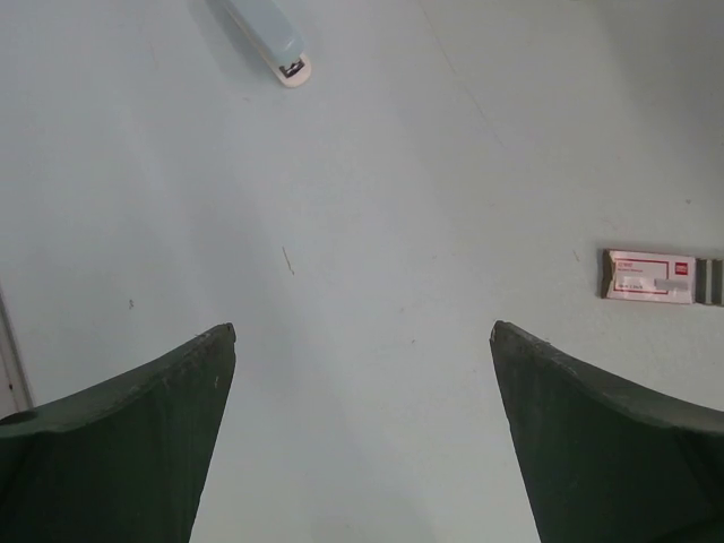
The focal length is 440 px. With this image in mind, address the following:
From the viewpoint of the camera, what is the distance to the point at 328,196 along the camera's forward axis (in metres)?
0.366

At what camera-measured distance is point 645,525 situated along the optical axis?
7.0cm

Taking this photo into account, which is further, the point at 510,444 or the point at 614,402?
the point at 510,444

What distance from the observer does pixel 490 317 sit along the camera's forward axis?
1.173 feet

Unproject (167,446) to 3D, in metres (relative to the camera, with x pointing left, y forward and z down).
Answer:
(0.045, 0.098, 0.040)

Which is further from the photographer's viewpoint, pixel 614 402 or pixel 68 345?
pixel 68 345

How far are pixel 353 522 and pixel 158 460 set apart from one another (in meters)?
0.309

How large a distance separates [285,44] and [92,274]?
25.0 centimetres

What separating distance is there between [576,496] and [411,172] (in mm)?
304

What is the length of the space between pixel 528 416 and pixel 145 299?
340 millimetres

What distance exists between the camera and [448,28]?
0.370m

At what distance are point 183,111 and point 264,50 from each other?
0.087 metres

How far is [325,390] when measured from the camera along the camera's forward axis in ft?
1.176

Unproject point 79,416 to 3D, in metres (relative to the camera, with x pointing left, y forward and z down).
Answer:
(0.051, 0.076, 0.026)

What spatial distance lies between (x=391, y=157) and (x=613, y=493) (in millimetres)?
319

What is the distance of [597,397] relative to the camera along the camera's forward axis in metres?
0.083

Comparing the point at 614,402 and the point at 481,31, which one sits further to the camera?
the point at 481,31

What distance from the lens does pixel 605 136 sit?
14.24 inches

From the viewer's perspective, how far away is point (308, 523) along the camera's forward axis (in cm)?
35.4

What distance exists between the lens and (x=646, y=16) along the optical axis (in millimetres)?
366

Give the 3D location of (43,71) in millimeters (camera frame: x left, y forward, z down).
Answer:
(285, 381, -173)
